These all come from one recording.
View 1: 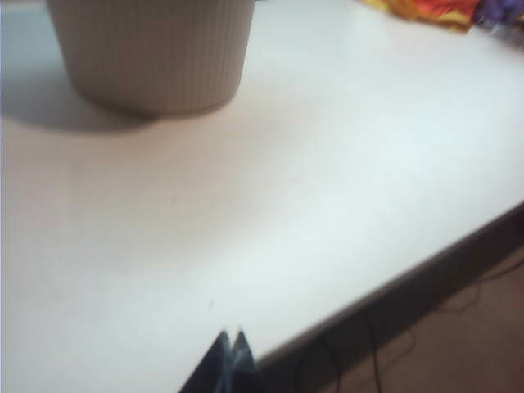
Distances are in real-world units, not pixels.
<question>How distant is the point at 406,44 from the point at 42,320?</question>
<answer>Around 65.9cm</answer>
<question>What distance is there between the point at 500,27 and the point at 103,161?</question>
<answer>Around 82.7cm</answer>
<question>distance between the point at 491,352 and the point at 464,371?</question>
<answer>Around 13.0cm</answer>
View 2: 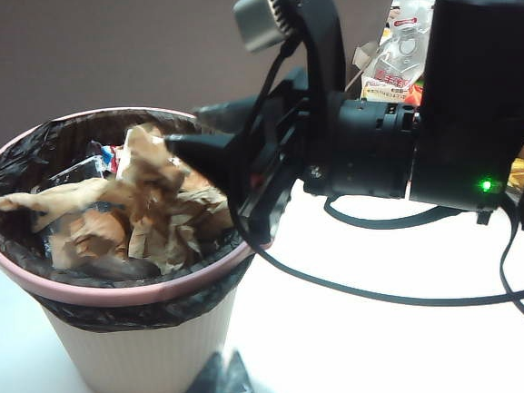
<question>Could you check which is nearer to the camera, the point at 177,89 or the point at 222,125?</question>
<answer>The point at 222,125</answer>
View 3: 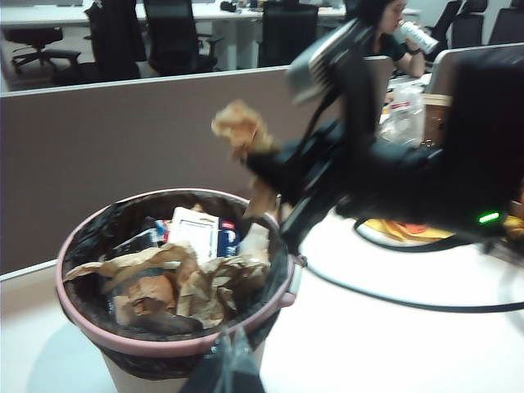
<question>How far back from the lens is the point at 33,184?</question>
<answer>Around 61.6cm</answer>
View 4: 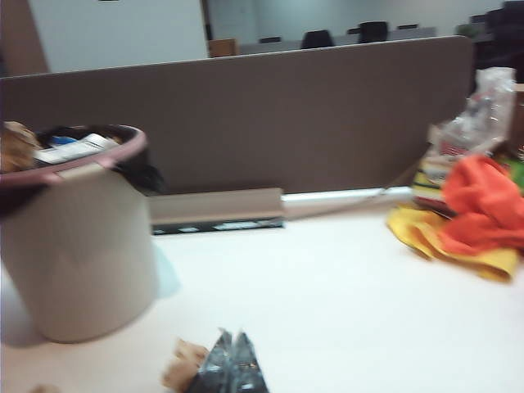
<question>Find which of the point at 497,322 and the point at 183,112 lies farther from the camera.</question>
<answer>The point at 183,112</answer>
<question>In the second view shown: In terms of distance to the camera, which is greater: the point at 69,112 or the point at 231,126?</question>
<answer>The point at 69,112</answer>
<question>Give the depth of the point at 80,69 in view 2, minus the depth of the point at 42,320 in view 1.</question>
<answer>40.2cm</answer>
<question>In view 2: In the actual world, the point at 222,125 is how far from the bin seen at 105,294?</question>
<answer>Around 14.4cm</answer>
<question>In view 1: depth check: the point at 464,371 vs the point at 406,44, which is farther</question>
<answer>The point at 464,371</answer>
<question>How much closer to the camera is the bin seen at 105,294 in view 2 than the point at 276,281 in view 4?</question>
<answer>33.6cm</answer>
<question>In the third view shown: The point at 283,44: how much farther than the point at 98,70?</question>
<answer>Around 58.3cm</answer>
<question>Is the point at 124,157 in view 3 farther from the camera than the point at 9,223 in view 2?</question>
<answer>Yes</answer>
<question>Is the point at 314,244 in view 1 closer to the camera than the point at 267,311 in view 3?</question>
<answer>Yes</answer>
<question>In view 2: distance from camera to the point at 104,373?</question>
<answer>Around 41.4cm</answer>
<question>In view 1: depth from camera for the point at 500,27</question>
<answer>Around 76.6cm</answer>
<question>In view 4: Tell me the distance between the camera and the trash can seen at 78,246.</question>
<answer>Around 46.8cm</answer>
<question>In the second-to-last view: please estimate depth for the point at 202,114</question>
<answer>Around 72.0cm</answer>
